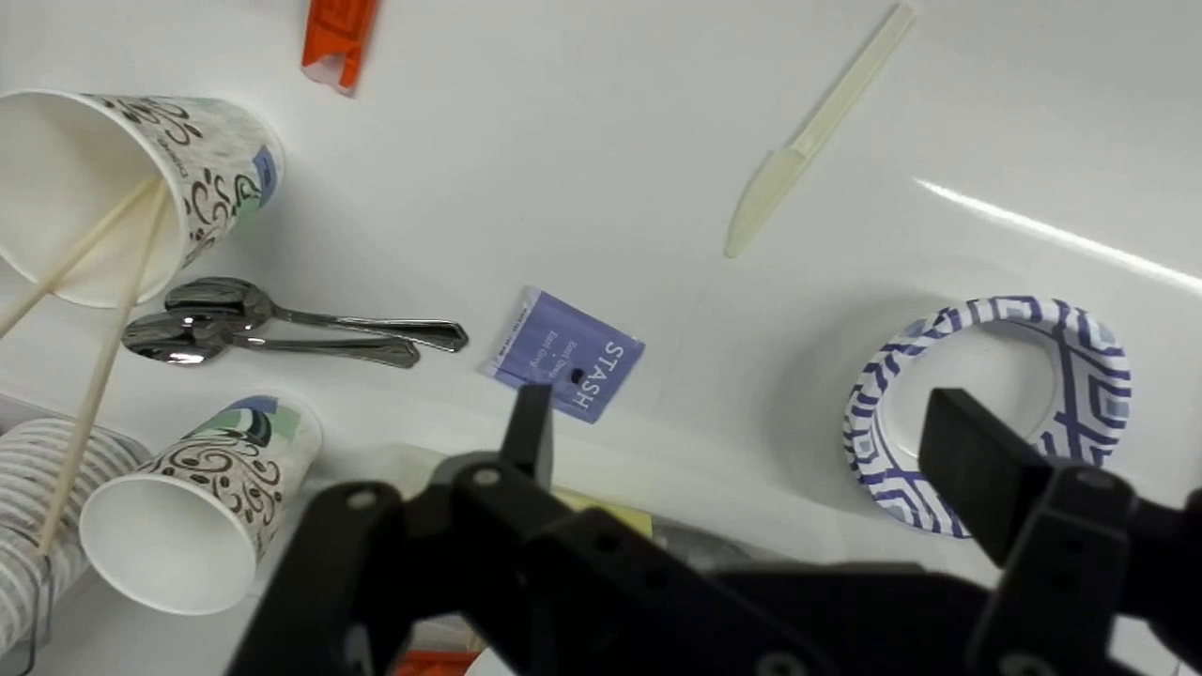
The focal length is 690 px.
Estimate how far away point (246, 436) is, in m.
0.391
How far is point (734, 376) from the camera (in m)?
0.424
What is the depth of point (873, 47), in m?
0.343
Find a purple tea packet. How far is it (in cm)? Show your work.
Position in the image: (573, 362)
Edges: (504, 327), (620, 387)
Size in the image = √((620 − 504)² + (387 − 327)²) = 131 px
Actual size ≈ 8.0 cm
Distance from the camera = focal length × actual size / size in the image = 690 × 8.0 / 131 = 42.1 cm
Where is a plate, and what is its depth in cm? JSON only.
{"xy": [1013, 371], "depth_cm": 40.8}
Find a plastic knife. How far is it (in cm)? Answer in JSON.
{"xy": [818, 132], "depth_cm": 36.2}
